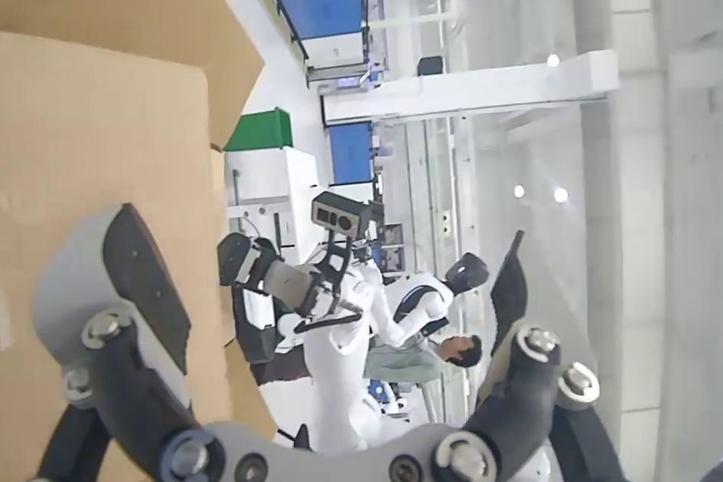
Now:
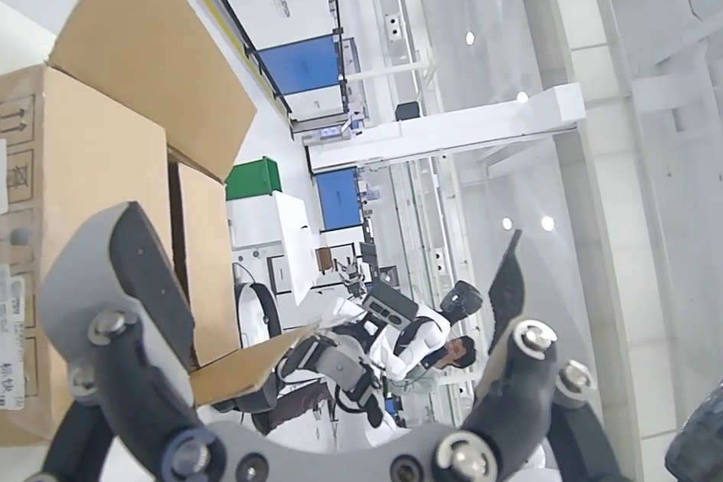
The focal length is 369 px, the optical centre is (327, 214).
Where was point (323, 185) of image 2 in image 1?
[336, 138]
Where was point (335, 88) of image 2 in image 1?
[357, 35]
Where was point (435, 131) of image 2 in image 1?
[457, 90]
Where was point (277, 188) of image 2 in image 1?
[288, 142]
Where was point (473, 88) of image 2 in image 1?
[503, 46]
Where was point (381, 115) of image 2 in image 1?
[402, 68]
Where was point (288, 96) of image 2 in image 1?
[306, 41]
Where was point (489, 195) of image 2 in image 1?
[505, 161]
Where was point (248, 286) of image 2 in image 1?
[253, 241]
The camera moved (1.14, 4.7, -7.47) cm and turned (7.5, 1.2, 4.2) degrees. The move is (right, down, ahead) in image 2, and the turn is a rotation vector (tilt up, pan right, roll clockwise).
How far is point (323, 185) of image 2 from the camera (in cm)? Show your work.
Same point in image 1: (336, 138)
Lens distortion: small
Corrected for the turn = (336, 138) rotated by (-7.5, -1.2, -4.2) degrees = (324, 187)
Parallax in y = 187 - 185 = 2 px, too small to triangulate
Depth by eye: about 698.9 cm
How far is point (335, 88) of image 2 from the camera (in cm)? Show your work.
Same point in image 1: (357, 35)
Lens distortion: small
Corrected for the turn = (357, 35) rotated by (-7.5, -1.2, -4.2) degrees = (337, 90)
Parallax in x = 337 - 335 = 2 px, too small to triangulate
Depth by eye: about 524.0 cm
